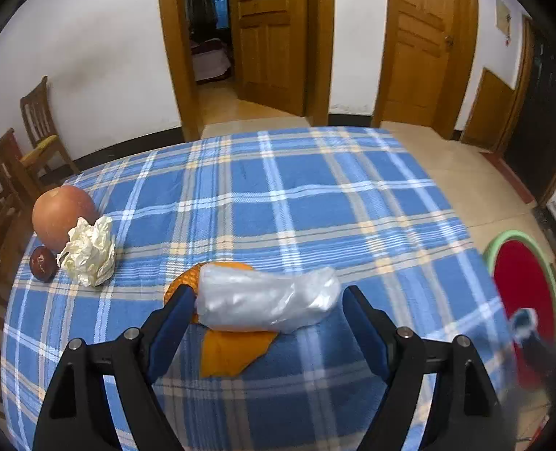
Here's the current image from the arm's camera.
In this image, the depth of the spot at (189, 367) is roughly 10.7 centimetres.
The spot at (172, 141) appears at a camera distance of 135.8 centimetres.
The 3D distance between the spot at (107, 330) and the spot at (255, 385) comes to 11.5 centimetres.
